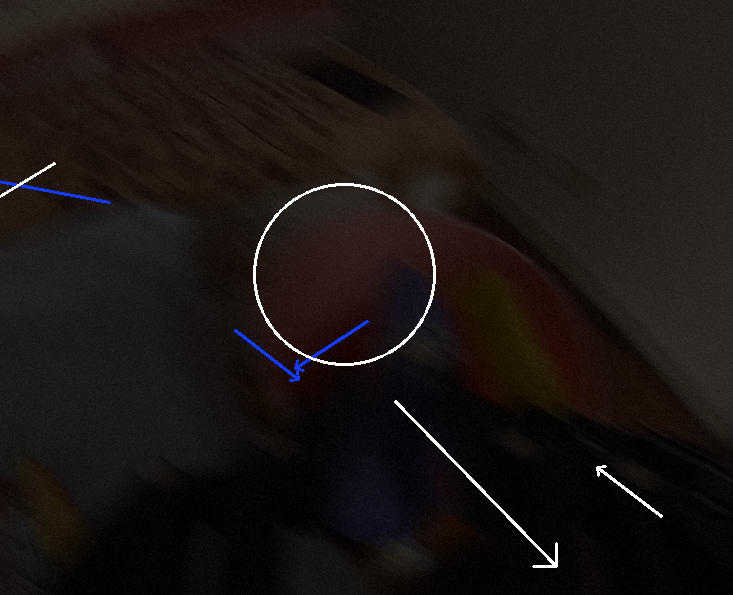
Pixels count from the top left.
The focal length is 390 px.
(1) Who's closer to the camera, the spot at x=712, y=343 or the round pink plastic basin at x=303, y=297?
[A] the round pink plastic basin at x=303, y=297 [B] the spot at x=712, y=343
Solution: A
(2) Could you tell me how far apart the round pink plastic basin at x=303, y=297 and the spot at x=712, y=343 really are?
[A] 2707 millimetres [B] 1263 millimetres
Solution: B
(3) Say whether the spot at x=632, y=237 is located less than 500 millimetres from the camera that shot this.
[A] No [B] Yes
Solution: A
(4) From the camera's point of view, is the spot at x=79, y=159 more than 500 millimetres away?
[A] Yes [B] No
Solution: B
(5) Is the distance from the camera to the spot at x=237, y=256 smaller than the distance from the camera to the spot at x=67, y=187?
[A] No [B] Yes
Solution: A
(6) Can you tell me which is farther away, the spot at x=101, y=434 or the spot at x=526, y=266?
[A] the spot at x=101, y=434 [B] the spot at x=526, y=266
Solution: B
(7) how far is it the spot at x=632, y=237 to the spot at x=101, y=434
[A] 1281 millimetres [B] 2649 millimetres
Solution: A
